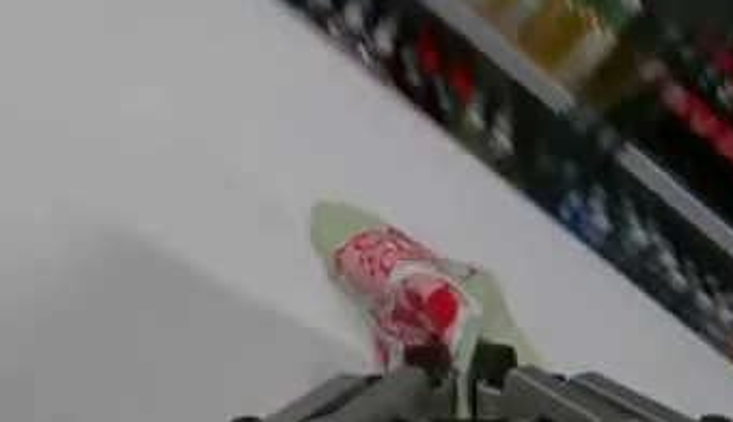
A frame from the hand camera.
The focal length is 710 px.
The spot at pixel 684,199 is at a depth of 1312 millimeters.
The depth of the spot at pixel 451,37 is 1427 millimeters.
From the camera, the spot at pixel 182,24 is more distant than the spot at pixel 44,212 by 152 millimeters.
